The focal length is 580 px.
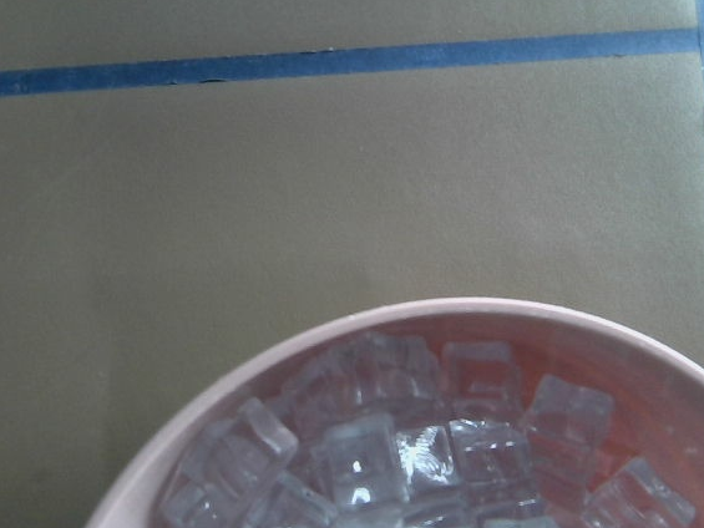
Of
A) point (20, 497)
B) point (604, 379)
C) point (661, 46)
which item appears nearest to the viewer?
point (604, 379)

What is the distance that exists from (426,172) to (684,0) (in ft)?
0.45

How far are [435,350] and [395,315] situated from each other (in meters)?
0.06

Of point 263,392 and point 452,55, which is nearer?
point 263,392

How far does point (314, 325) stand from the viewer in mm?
234

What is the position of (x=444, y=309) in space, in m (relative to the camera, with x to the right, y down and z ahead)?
(0.022, 0.011, 0.137)

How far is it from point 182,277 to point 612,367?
0.16 meters

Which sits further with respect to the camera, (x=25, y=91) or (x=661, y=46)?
(x=661, y=46)

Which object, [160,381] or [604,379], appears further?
[160,381]

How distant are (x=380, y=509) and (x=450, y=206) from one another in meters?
0.12

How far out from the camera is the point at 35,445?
0.23 m

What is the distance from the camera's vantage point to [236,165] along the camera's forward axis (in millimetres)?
233

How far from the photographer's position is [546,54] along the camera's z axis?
24.4cm

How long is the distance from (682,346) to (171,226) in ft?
0.72

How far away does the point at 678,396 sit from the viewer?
15.5cm

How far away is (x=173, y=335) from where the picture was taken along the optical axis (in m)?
0.23

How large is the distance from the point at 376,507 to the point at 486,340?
6.1 centimetres

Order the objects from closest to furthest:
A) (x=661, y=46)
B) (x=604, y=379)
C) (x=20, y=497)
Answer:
(x=604, y=379) < (x=20, y=497) < (x=661, y=46)

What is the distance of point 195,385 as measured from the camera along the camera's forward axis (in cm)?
23.0

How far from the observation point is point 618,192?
0.25m

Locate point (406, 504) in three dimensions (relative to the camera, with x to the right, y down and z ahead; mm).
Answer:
(16, 72, 175)

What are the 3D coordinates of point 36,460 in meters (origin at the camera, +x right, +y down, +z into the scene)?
(-0.124, 0.077, 0.225)

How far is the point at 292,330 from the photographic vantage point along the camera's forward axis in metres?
0.23
